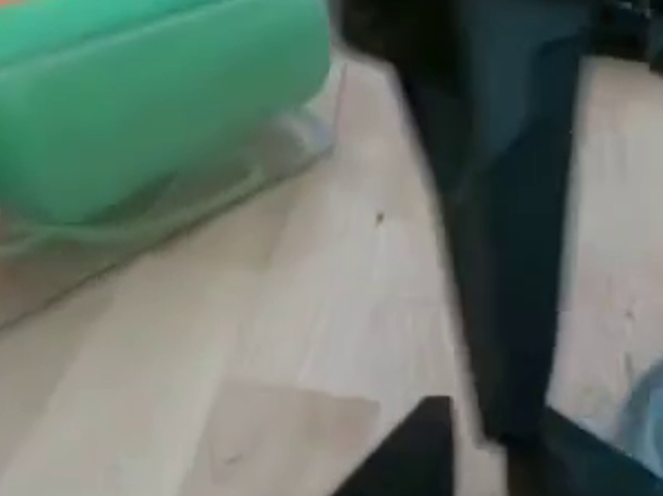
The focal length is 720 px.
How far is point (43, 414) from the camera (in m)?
0.202
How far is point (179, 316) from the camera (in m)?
0.235
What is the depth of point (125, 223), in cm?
25.5
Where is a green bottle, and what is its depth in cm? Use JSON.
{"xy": [116, 74], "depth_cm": 22.5}
